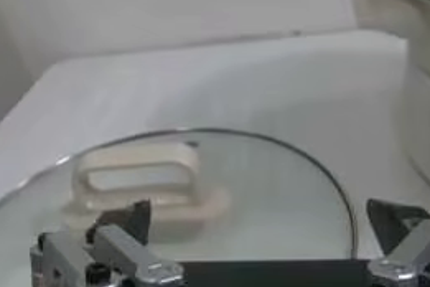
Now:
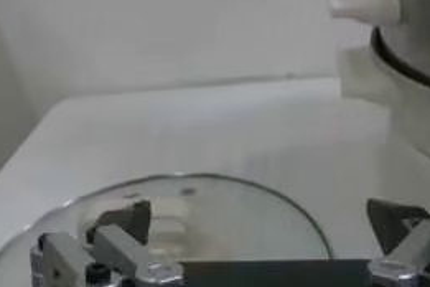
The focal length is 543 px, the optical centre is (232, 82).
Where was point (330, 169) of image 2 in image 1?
[342, 119]
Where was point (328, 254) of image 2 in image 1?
[343, 203]
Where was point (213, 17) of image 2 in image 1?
out of view
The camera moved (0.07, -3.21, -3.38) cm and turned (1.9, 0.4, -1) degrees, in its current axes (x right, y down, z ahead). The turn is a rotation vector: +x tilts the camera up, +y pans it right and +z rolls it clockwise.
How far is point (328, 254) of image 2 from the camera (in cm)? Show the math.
Same point in image 1: (343, 203)
Lens distortion: small
Without the rotation = (343, 203) rotated by (-1.9, -0.4, 1) degrees = (338, 224)
Shift in y = 224 - 254 = -30 px
Pixels from centre = 224 - 82 = 142 px
Depth = (focal length * move down - pixels from centre * move ahead) / shift = (543 * (-3.21) - 142 * (-3.38)) / (-30) = (-1743.03 - (-479.96)) / (-30) = -1263.07 / (-30) = 42.1 cm
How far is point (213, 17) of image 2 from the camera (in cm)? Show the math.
Same point in image 1: out of view, so can't triangulate
Estimated depth ~ 71.8 cm
